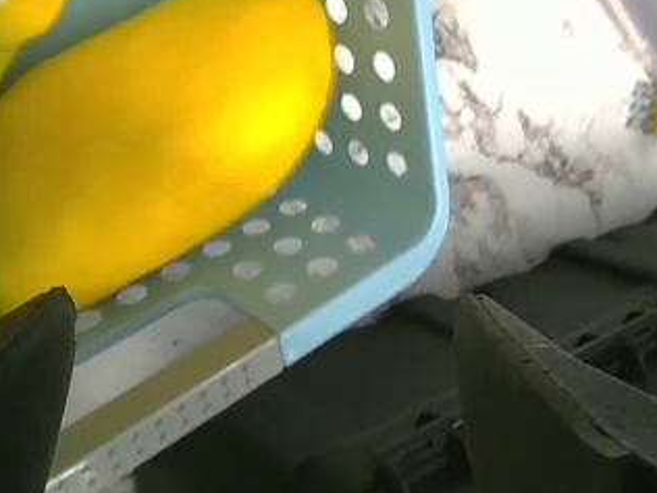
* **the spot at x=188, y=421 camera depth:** 194 millimetres
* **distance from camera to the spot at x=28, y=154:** 186 millimetres
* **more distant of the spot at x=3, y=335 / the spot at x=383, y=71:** The spot at x=383, y=71
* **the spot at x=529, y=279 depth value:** 394 millimetres
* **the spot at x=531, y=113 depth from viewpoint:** 381 millimetres
